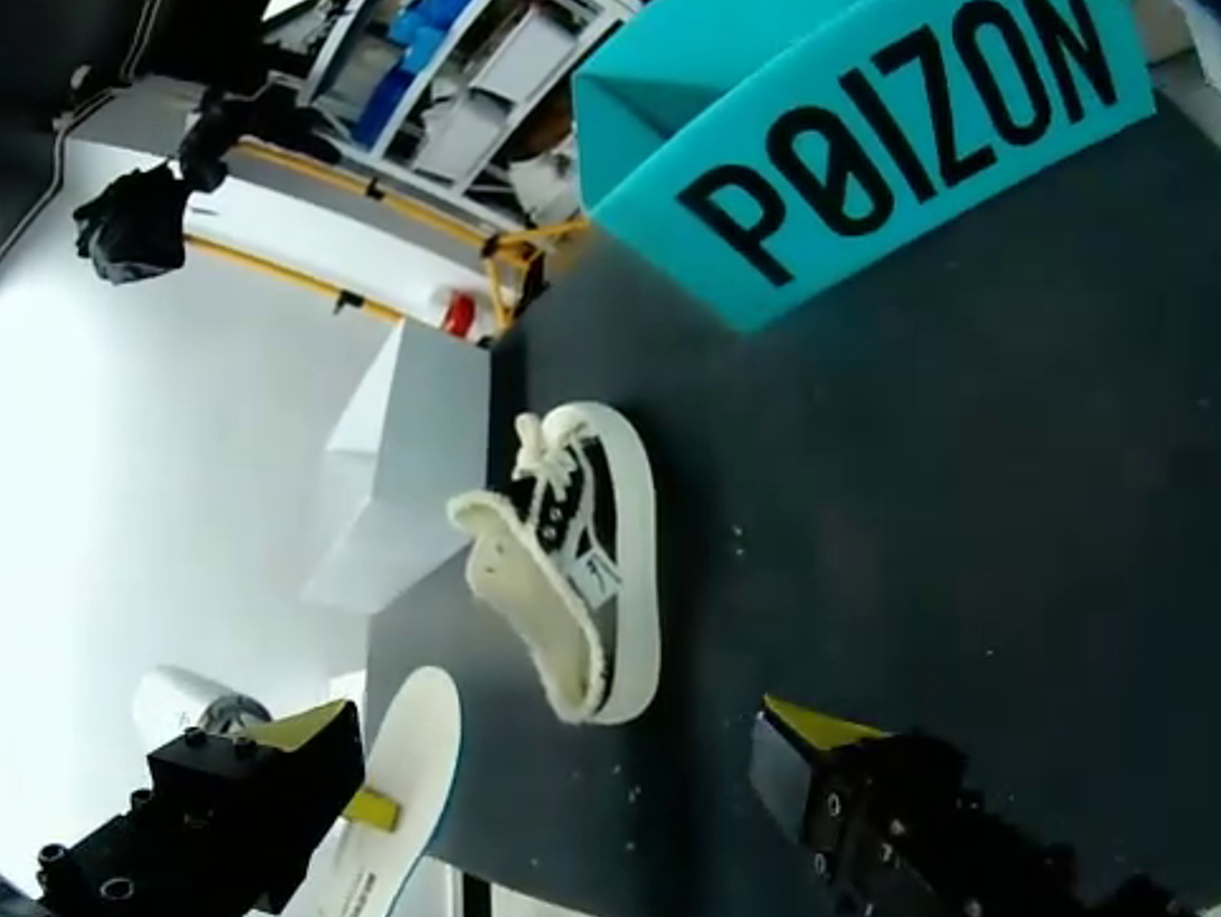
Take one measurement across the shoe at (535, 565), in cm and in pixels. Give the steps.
Real span: about 13.7 cm
Opposite edges: (466, 568), (654, 561)
Apparent span = sqrt((654 - 466)^2 + (568 - 561)^2) = 188 px
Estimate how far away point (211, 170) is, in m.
1.37
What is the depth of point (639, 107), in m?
0.41
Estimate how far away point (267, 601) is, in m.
1.56
